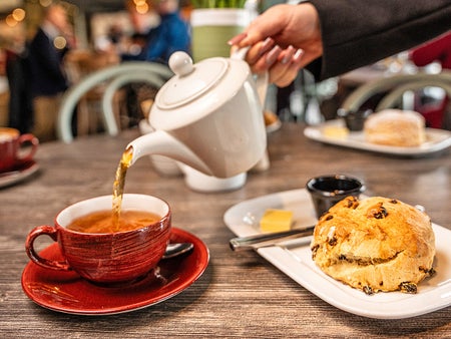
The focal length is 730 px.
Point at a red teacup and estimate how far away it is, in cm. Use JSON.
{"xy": [106, 245], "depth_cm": 55.2}
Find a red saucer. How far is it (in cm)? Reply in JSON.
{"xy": [114, 298], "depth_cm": 56.5}
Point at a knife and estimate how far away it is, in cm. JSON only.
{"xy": [268, 239], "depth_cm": 63.7}
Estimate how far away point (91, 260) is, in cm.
55.7
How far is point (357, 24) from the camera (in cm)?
77.8
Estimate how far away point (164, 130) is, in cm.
61.2
